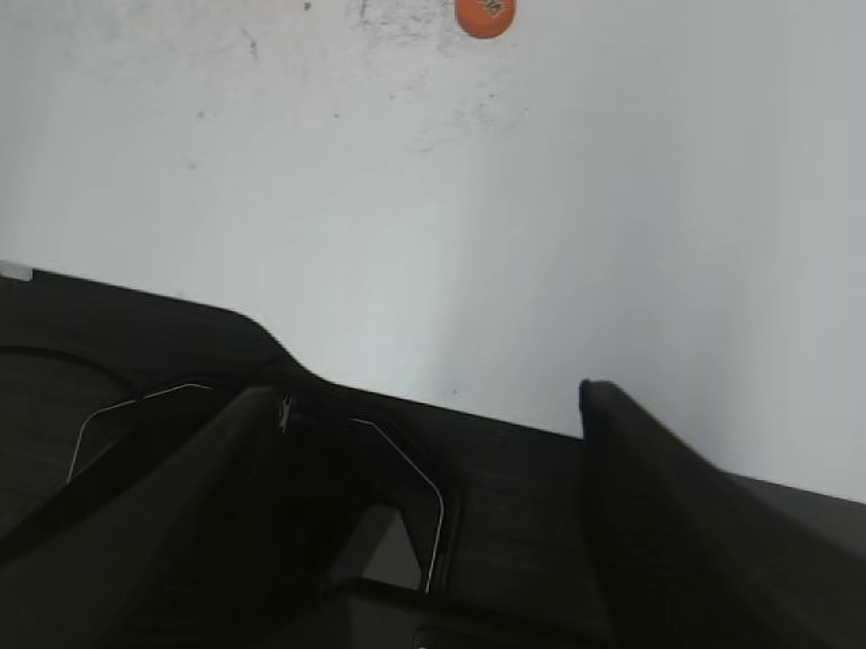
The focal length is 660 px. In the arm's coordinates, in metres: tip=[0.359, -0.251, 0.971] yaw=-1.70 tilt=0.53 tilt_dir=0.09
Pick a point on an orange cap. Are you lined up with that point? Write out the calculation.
Orange cap: pixel (485, 19)
Spot straight below the gripper: (474, 388)
Gap right in the image ≈ 0.009 m
Gap up in the image ≈ 0.175 m
Image right, in the arm's axes = (cos(yaw), sin(yaw)) = (cos(-1.70), sin(-1.70)) = (-0.129, -0.992)
Image up, in the arm's axes = (-sin(yaw), cos(yaw)) = (0.992, -0.129)
Move = gap right * image right + gap up * image up = 0.009 * (-0.129, -0.992) + 0.175 * (0.992, -0.129) = (0.172, -0.032) m
New position = tip + move = (0.359, -0.251) + (0.172, -0.032) = (0.531, -0.283) m
Distance to move = sqrt(0.172^2 + (-0.032)^2) = 0.175 m
Lined up (within 0.02 m)? 0.175 >= 0.02, so no
